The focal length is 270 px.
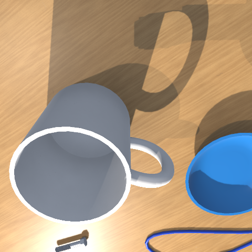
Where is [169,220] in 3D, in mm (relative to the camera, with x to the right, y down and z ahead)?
(49, 108, 306)

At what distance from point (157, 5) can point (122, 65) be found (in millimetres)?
54

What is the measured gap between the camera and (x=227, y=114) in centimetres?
24.8

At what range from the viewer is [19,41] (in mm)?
221

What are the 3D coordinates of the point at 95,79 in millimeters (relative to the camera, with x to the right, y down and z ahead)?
(-26, -40, 234)

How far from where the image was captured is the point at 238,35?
0.712 feet

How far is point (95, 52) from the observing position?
224 mm

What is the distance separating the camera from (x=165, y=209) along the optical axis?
0.299 m

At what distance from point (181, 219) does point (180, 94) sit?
0.150m

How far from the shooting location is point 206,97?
0.790ft

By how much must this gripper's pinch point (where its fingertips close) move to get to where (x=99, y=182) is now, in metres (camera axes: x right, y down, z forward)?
(-0.026, 0.024, 0.124)

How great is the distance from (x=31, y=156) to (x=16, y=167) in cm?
2.9

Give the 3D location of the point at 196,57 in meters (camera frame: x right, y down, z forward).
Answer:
(0.059, -0.057, 0.225)

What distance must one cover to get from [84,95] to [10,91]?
0.252 feet

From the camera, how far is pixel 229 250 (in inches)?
12.92

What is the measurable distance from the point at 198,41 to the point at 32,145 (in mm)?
155

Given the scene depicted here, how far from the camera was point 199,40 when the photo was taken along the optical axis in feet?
0.719

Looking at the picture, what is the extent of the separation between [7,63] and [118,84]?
9.3cm

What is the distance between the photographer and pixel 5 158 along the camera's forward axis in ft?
0.887
